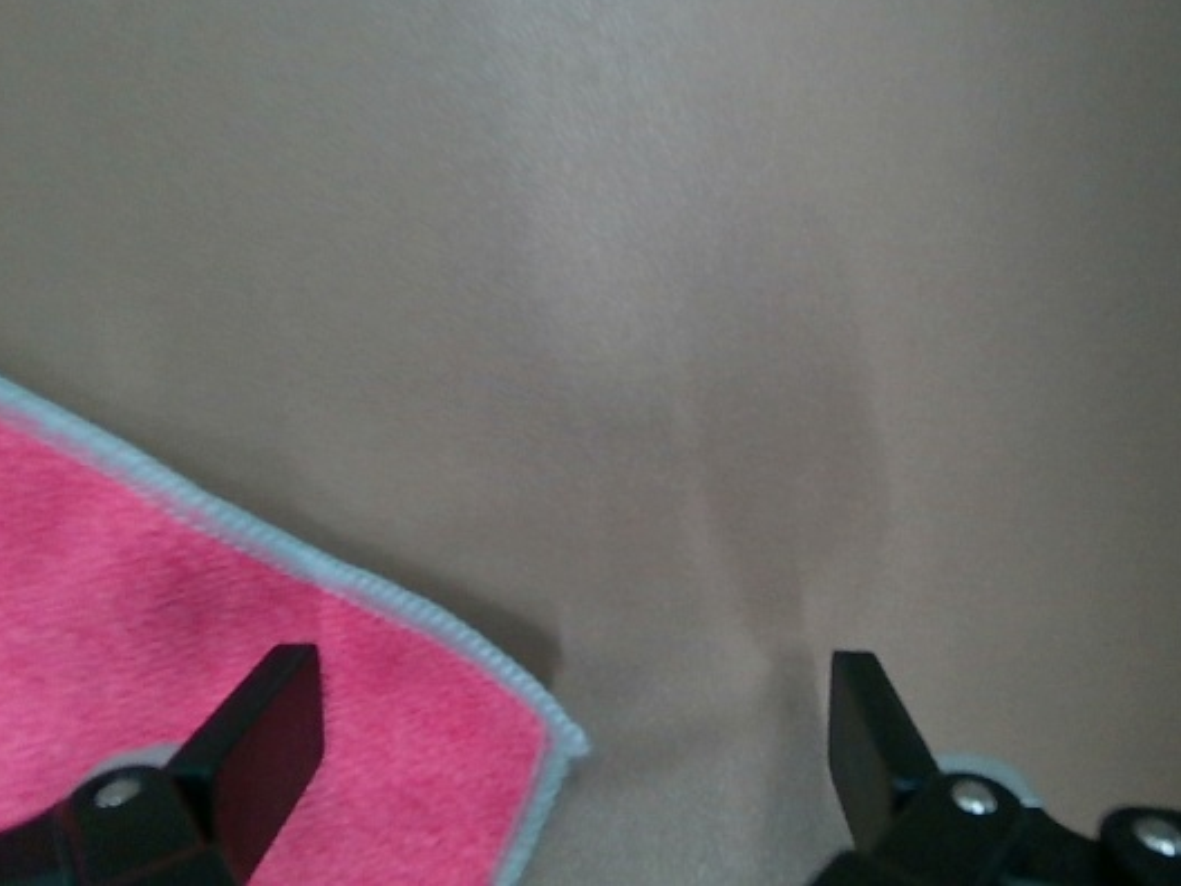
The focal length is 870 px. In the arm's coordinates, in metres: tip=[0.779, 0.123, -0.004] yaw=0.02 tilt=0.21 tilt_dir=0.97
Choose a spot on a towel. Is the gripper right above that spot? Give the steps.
Towel: pixel (101, 596)
Going straight down, the gripper lands at: (583, 667)
Gap right in the image: about -0.084 m
Gap up in the image: about 0.018 m
Image right, in the arm's axes = (cos(yaw), sin(yaw)) = (cos(0.02), sin(0.02)) = (1.000, 0.020)
Image up, in the arm's axes = (-sin(yaw), cos(yaw)) = (-0.020, 1.000)
Move = gap right * image right + gap up * image up = -0.084 * (1.000, 0.020) + 0.018 * (-0.020, 1.000) = (-0.084, 0.016) m
Goal = tip + move = (0.779, 0.123) + (-0.084, 0.016) = (0.695, 0.139) m
Distance to move = sqrt((-0.084)^2 + 0.016^2) = 0.086 m
Lined up (within 0.02 m)? 0.086 >= 0.02, so no
